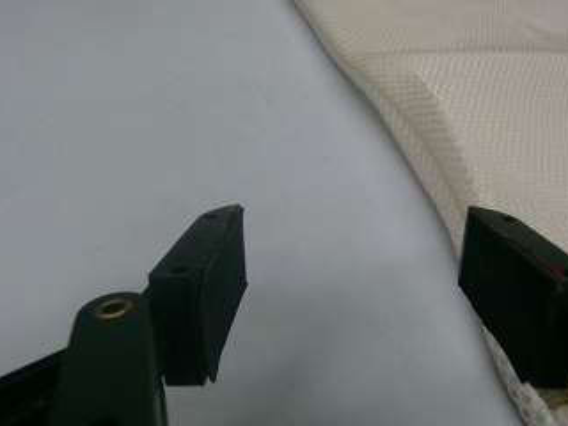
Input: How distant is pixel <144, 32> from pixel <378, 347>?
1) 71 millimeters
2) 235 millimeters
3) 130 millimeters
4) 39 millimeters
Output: 2
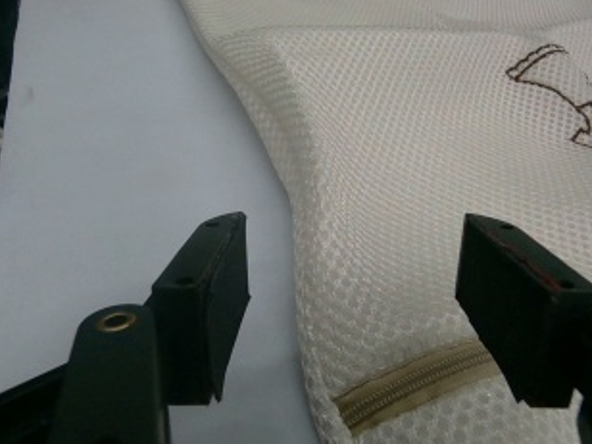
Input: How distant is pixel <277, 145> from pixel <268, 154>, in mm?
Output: 13 millimeters.
